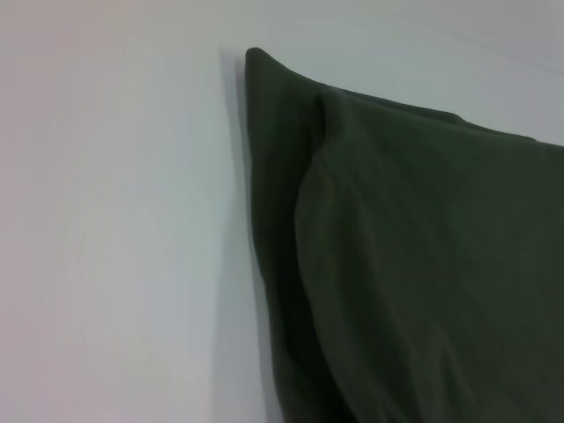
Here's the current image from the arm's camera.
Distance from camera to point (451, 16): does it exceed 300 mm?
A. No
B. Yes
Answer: B. Yes
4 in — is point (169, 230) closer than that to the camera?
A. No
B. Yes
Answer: A. No
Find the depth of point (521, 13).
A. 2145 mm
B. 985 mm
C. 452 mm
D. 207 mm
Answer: C. 452 mm
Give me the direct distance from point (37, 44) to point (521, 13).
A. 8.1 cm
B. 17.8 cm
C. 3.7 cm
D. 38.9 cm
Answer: D. 38.9 cm
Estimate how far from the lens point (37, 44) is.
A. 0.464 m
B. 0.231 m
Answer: B. 0.231 m
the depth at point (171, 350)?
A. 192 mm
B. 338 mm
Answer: A. 192 mm
